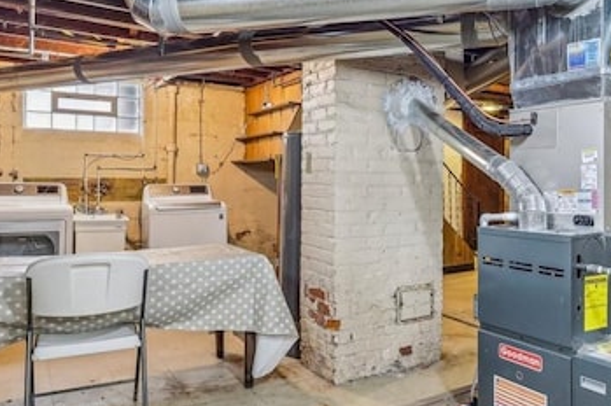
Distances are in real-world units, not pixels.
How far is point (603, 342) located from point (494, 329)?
17.5 inches

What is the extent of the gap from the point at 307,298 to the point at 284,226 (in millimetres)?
533

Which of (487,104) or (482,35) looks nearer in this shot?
(482,35)

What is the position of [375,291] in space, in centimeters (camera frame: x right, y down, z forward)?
(45, 55, 342)

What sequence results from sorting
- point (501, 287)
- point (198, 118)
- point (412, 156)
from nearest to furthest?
point (501, 287), point (412, 156), point (198, 118)

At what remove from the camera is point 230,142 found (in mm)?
6451

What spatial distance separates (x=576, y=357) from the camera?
1.96 meters

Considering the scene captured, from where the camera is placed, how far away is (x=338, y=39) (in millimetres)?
2942

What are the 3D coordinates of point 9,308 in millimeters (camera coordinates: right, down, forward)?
(-1325, 477, 2767)

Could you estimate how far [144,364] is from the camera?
9.12ft

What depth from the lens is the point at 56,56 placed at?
16.9 ft

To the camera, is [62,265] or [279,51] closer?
[62,265]

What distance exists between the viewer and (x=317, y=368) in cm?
351

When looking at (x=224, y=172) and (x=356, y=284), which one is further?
(x=224, y=172)

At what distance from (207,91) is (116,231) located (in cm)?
192

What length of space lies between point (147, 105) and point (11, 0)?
96.5 inches

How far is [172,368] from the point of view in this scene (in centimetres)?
376

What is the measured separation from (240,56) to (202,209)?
2.46 metres

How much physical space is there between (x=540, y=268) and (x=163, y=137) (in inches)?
189

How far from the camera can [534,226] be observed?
7.21 ft

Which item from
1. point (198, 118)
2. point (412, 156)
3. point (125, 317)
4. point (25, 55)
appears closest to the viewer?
point (125, 317)

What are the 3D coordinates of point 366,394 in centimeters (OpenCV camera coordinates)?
(36, 109, 316)

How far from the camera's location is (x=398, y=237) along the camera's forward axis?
3477 millimetres
